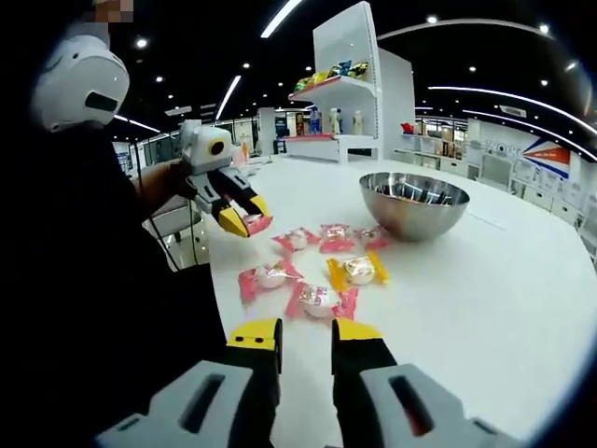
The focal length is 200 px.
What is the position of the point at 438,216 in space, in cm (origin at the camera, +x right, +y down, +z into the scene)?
(17.4, -1.2, 21.9)

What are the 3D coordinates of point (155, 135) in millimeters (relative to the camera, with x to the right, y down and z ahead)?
(-5138, -3020, 4688)

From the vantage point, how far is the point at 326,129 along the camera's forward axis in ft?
4.024

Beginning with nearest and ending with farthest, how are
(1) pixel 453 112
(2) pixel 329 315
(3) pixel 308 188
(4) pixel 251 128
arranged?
(2) pixel 329 315, (3) pixel 308 188, (1) pixel 453 112, (4) pixel 251 128

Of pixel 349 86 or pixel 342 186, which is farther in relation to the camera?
pixel 349 86

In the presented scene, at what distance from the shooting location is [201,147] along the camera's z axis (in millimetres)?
236

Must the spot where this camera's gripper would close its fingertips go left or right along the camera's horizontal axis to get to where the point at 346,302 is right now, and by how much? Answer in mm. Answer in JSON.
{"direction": "right", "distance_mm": 29}

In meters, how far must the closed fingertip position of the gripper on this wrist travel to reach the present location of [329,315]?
0.057

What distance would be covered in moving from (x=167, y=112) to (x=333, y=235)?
7.152 meters

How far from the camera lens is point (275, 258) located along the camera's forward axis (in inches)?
11.29

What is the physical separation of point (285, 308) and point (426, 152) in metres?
2.793

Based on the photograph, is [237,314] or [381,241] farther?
[381,241]

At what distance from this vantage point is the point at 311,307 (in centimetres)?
18.0

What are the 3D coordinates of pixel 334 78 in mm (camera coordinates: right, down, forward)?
(159, -849, 910)

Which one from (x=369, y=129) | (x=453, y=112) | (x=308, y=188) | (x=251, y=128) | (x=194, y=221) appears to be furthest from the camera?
(x=251, y=128)

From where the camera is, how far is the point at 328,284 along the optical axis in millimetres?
230

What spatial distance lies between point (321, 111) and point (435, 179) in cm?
138.3

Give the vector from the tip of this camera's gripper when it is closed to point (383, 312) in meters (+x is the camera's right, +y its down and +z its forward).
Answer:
(0.070, 0.037, 0.055)

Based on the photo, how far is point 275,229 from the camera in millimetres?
373

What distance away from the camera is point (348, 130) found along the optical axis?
4.156ft

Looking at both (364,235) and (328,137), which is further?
(328,137)

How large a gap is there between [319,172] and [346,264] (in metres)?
0.705

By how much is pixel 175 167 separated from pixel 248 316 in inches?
10.75

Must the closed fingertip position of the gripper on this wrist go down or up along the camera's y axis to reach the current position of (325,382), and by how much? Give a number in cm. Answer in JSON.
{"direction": "down", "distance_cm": 7.1}

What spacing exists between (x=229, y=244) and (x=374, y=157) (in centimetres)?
121.7

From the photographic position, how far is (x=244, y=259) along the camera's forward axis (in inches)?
11.34

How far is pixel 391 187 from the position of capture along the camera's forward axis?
0.361 metres
